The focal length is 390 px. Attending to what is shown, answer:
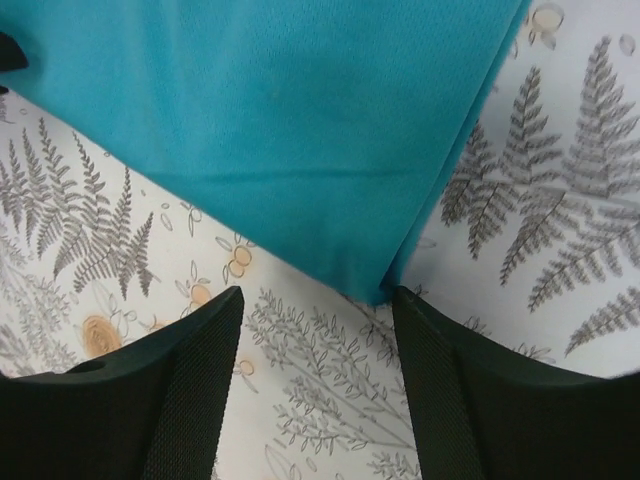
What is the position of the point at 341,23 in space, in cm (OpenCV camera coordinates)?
(0.7, -7.2, 12.7)

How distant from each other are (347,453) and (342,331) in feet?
0.202

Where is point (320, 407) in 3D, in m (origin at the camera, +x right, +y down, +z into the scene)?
(0.000, 0.076, 0.182)

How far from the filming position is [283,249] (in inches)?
6.23

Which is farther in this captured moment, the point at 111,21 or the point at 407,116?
the point at 111,21

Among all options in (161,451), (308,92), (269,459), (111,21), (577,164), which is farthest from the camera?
(269,459)

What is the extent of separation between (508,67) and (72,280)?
0.855ft

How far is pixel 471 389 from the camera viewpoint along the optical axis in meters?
0.070

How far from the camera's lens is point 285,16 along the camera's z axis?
5.22 inches

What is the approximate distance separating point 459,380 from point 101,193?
8.27 inches

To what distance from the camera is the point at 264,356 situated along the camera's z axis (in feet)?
0.623

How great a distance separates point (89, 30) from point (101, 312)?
0.512ft

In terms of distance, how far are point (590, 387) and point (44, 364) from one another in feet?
1.131

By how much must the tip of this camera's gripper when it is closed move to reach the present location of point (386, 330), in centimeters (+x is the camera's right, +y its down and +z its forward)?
(2.8, 1.6, 0.9)

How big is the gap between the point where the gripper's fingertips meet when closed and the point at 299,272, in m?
0.024

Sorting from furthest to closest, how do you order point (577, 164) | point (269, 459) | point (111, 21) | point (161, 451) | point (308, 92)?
point (269, 459)
point (111, 21)
point (308, 92)
point (577, 164)
point (161, 451)

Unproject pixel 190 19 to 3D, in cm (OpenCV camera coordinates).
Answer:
(-5.0, -8.7, 15.0)

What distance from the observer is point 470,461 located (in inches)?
2.77

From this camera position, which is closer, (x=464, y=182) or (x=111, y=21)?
(x=464, y=182)

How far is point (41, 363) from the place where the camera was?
0.287 m

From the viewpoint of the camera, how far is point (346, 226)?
14.5 cm

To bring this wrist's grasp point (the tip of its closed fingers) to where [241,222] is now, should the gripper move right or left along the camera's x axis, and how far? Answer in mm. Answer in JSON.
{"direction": "left", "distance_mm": 31}

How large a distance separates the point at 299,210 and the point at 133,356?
0.084 meters

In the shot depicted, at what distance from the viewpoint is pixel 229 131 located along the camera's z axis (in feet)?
0.506

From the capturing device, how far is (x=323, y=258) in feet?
0.500

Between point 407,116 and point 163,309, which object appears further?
point 163,309

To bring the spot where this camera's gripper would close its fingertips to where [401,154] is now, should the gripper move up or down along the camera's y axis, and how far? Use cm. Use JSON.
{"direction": "up", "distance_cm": 4.9}
